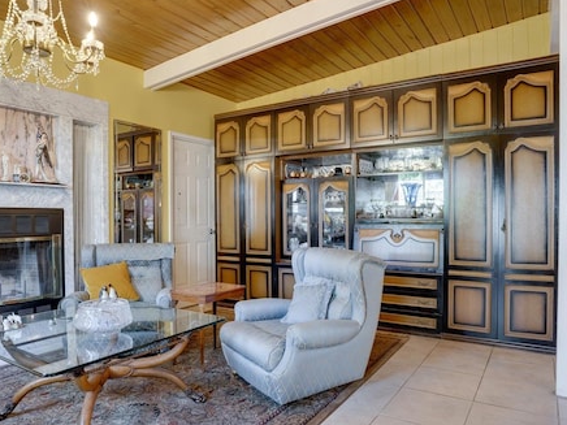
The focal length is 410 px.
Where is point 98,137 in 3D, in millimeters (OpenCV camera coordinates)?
(-1959, -796, 4376)

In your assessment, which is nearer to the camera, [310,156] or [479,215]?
[479,215]

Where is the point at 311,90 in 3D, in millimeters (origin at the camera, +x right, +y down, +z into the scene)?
(389, -1683, 5700)

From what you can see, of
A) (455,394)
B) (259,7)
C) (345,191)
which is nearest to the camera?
(455,394)

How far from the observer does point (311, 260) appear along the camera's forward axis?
3.20 meters

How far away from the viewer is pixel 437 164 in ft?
14.3

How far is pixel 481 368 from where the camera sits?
125 inches

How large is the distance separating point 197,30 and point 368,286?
2902mm

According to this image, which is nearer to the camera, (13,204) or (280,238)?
(13,204)

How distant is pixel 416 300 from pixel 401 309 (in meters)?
0.20

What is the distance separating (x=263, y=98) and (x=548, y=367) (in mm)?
4817

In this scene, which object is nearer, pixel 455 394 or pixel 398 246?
pixel 455 394

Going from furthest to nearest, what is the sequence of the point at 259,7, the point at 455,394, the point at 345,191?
the point at 345,191, the point at 259,7, the point at 455,394

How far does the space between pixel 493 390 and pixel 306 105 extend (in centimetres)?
348

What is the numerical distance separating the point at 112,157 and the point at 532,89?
4.17 metres

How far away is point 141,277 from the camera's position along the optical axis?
3899 mm

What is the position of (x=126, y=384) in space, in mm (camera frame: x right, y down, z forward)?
(-1117, 1226, 2895)

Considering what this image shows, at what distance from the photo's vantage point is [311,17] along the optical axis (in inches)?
141

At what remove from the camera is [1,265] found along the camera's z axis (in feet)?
12.0

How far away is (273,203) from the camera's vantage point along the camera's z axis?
200 inches

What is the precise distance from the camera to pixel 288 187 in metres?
5.05

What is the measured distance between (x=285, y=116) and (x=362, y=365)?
3.20m

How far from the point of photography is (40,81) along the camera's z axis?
3881 millimetres
